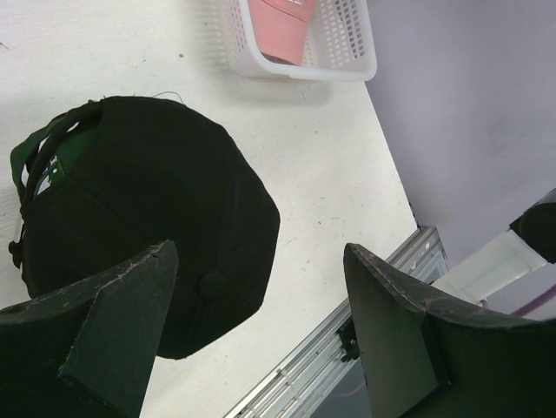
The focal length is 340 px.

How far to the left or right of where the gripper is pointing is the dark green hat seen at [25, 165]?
Left 16.8 cm
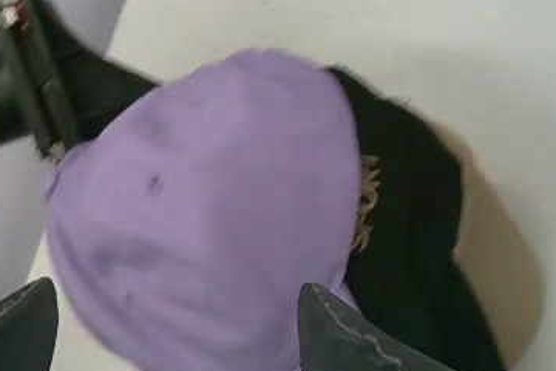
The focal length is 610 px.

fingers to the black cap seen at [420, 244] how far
16.8 cm
